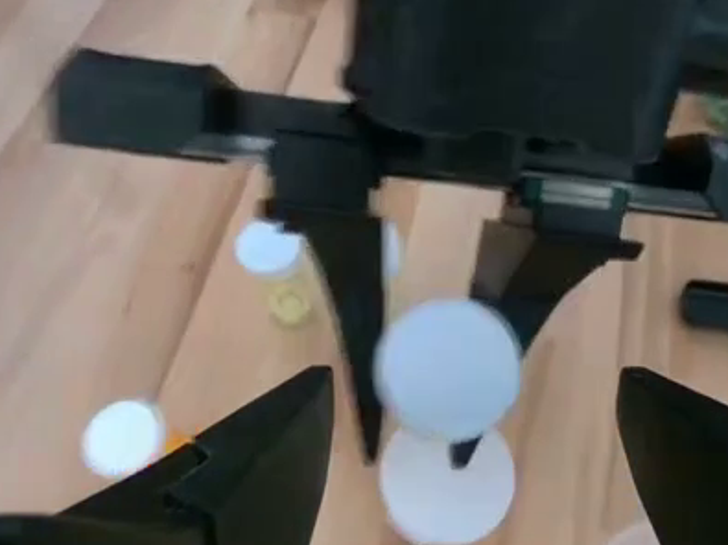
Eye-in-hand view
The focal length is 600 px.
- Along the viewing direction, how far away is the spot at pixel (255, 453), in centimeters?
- 7.2 centimeters
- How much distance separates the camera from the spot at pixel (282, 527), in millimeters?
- 79 millimeters
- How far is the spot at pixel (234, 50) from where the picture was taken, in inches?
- 14.9 inches
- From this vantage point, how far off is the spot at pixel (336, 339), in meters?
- 0.288 meters
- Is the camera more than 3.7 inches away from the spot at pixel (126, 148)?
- yes
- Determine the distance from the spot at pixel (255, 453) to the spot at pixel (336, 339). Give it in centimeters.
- 21.7 centimeters
